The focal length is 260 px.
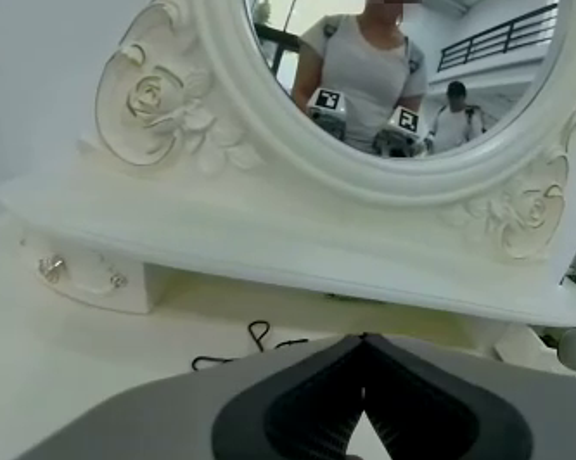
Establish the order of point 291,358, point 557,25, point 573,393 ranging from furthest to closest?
point 557,25 > point 291,358 > point 573,393

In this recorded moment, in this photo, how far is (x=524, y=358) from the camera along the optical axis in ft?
0.652

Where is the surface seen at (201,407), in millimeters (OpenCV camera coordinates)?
(-25, 47, 66)

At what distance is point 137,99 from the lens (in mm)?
256

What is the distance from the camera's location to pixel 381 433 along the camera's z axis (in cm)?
9.1

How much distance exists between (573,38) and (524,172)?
218 mm

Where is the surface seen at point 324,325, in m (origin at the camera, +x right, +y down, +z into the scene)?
(0.038, 0.109, 0.290)

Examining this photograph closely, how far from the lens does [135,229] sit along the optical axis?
0.218 meters

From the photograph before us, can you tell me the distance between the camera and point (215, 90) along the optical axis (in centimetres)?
26.3

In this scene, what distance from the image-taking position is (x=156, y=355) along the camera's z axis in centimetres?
21.9

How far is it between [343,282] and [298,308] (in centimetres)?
10.9

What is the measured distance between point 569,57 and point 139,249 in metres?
0.540

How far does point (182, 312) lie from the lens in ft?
0.880

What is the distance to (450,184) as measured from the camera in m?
0.262

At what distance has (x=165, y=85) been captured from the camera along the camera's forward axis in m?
0.252

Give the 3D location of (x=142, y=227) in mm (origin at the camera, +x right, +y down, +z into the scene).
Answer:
(-125, -1, 224)

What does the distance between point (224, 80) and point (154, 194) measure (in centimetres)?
14.8

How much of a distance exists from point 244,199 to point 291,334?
0.512 feet

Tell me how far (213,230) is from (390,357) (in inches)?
7.87

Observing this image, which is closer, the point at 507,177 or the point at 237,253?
the point at 237,253

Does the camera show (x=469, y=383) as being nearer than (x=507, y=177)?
Yes

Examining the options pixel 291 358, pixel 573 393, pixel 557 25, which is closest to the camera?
pixel 573 393

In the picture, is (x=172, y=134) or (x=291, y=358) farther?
(x=172, y=134)
